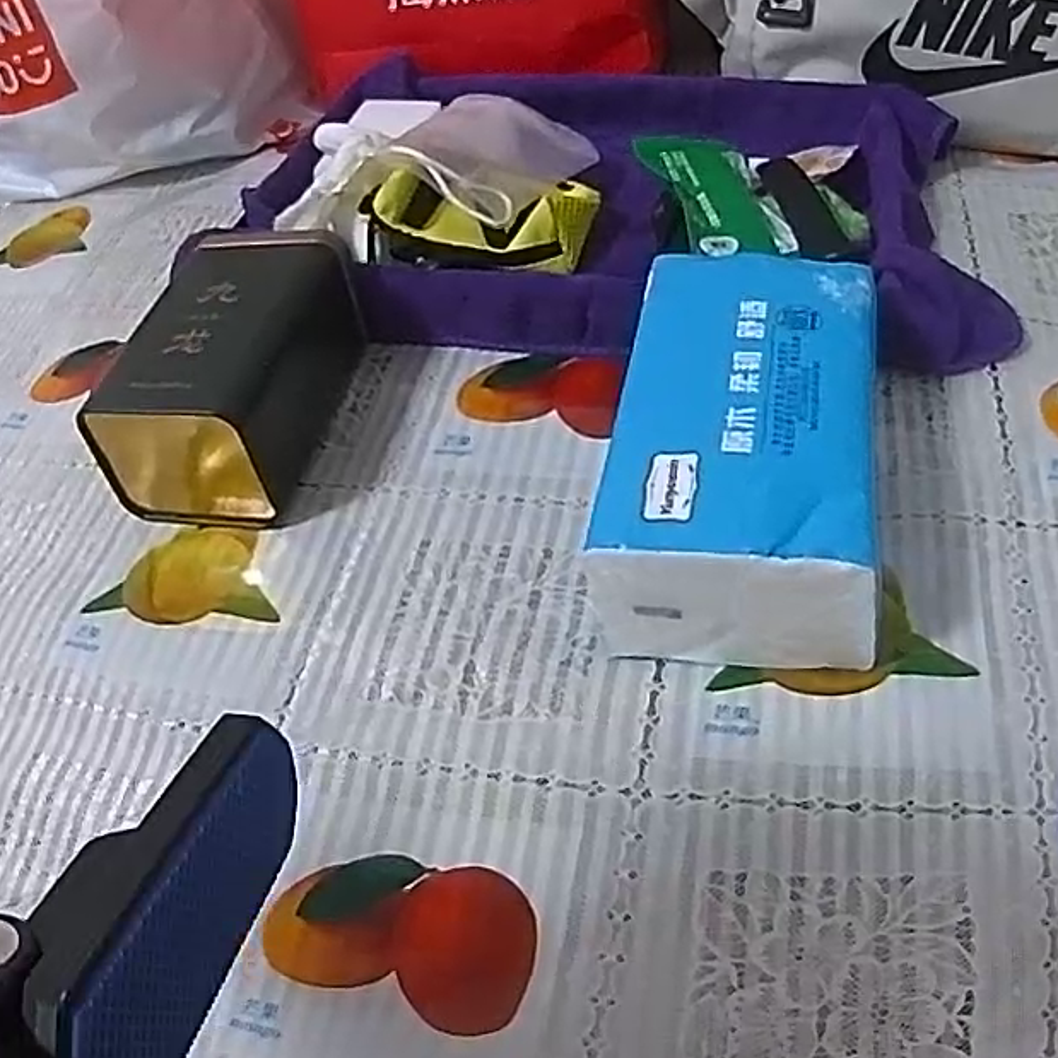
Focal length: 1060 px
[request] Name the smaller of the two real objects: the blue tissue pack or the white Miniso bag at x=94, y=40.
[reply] blue tissue pack
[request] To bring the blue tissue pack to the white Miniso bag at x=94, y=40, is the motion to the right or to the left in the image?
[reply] left
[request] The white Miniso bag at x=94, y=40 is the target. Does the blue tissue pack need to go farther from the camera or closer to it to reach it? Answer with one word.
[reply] farther
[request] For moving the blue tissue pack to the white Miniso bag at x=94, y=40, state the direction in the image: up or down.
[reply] up
